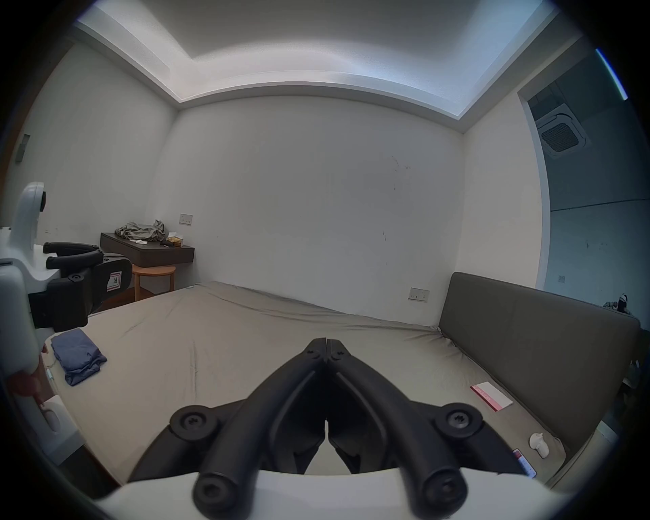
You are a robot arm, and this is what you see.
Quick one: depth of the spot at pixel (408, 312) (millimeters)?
Estimated at 1445 mm.
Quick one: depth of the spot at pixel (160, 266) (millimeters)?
Estimated at 1122 mm.
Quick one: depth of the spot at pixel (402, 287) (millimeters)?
Estimated at 1438 mm.
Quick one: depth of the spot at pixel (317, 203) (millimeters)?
Estimated at 1438 mm.
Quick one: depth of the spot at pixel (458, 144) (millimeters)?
Estimated at 1325 mm.
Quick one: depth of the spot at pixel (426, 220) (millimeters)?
Estimated at 1396 mm.
